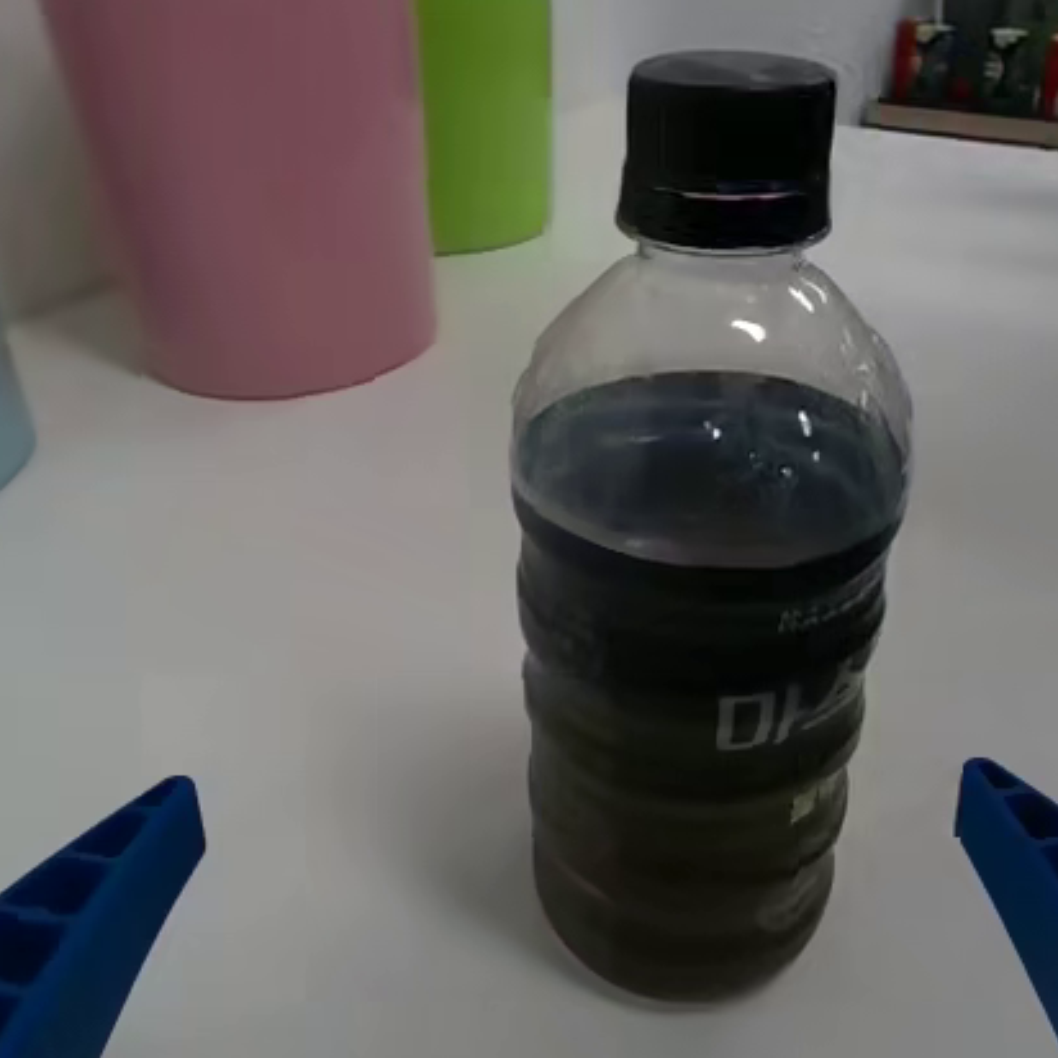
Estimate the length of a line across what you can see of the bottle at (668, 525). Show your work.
True span ≈ 6.1 cm
Opposite edges: (522, 525), (897, 525)
Span in pixels = 897 - 522 = 375 px
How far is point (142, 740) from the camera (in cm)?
28.4
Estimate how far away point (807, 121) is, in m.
0.134
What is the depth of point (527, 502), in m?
0.167
